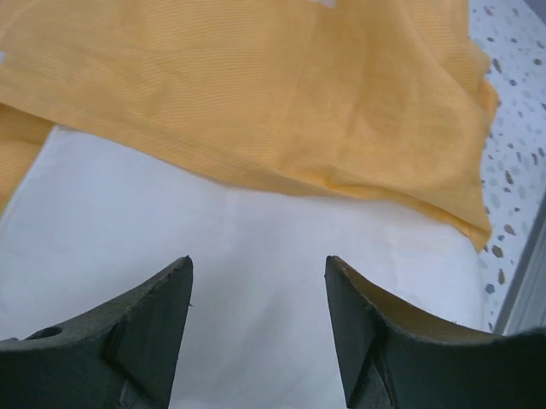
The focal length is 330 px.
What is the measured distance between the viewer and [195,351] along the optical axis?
0.183 m

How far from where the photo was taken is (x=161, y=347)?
0.104m

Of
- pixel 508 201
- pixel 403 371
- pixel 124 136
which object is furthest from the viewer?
pixel 508 201

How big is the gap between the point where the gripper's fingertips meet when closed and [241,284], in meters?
0.056

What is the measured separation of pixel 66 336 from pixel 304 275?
0.157 meters

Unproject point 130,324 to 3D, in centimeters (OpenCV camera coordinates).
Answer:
(-3.7, 2.9, 8.2)

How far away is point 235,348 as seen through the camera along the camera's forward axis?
7.47 inches

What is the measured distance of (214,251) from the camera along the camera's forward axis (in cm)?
19.8

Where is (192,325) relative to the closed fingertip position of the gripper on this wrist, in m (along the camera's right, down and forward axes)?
(-0.040, 0.041, 0.037)

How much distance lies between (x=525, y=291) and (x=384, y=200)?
28.8 cm

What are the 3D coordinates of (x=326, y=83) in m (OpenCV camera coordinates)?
(0.036, -0.093, 0.251)

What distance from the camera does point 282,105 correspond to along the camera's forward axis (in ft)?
0.782

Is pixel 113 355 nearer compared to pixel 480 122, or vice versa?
pixel 113 355

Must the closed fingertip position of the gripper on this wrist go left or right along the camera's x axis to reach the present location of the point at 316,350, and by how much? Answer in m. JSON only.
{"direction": "right", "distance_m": 0.032}

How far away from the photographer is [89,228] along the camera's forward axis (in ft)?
0.595

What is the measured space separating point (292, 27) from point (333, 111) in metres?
0.077

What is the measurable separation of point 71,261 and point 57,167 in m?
0.056

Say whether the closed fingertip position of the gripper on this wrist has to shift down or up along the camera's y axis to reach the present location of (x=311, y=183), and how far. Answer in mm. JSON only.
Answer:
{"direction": "up", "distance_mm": 40}

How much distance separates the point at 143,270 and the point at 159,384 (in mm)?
91

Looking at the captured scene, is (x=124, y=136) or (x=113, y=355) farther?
(x=124, y=136)

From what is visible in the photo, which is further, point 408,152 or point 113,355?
point 408,152

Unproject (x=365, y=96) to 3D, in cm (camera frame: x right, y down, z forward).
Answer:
(6.4, -8.2, 24.5)

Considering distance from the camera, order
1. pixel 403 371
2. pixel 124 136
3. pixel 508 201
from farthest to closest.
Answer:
pixel 508 201 → pixel 124 136 → pixel 403 371

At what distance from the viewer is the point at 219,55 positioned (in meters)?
0.235

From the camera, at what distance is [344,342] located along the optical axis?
114 millimetres

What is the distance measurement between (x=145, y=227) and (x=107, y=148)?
0.054 meters

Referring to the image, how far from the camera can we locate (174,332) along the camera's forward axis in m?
0.118
